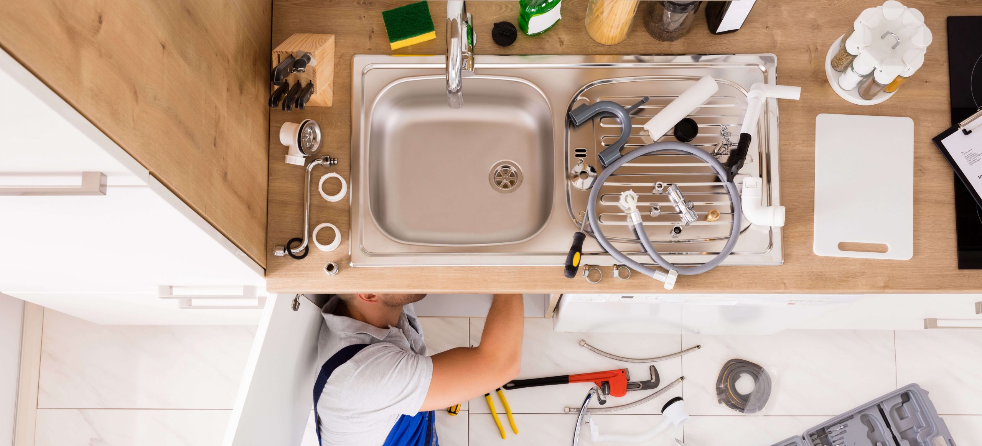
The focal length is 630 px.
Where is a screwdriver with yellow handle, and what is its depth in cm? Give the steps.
Pixel: (574, 252)
Edge pixels: (567, 278), (585, 214)
Span in the image = sqrt((585 - 567)^2 + (278 - 214)^2) = 66 px
Actual span: about 12.4 cm
Distance from the camera = focal length * actual span / span in the image = 630 * 12.4 / 66 = 118.4 cm
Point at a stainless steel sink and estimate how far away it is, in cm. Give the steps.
Pixel: (533, 157)
Edge pixels: (353, 166), (775, 151)
Span in the image = sqrt((775 - 353)^2 + (166 - 151)^2) = 422 px
Actual span: about 87.5 cm
Distance from the camera = focal length * actual span / span in the image = 630 * 87.5 / 422 = 130.6 cm
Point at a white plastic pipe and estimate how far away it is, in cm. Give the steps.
Pixel: (681, 107)
Edge pixels: (648, 134), (715, 79)
Span in the image = sqrt((715 - 648)^2 + (134 - 79)^2) = 87 px
Actual span: about 16.6 cm
Distance from the camera = focal length * actual span / span in the image = 630 * 16.6 / 87 = 120.2 cm
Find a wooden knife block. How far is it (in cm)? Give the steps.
Pixel: (314, 71)
Edge pixels: (295, 33), (330, 105)
Span in the image = sqrt((330 - 295)^2 + (105 - 33)^2) = 80 px
Actual span: about 15.5 cm
Distance from the camera = focal length * actual span / span in the image = 630 * 15.5 / 80 = 122.1 cm
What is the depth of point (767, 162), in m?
1.253
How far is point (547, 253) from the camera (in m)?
1.240
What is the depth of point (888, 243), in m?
1.225
